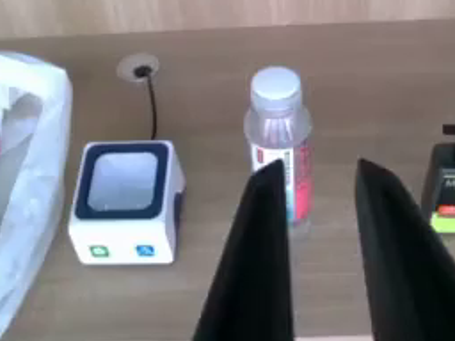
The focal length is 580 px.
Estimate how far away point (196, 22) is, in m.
0.810
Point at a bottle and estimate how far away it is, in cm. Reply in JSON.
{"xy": [278, 119], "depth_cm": 45.4}
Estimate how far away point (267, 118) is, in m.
0.453
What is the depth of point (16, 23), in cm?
80.3
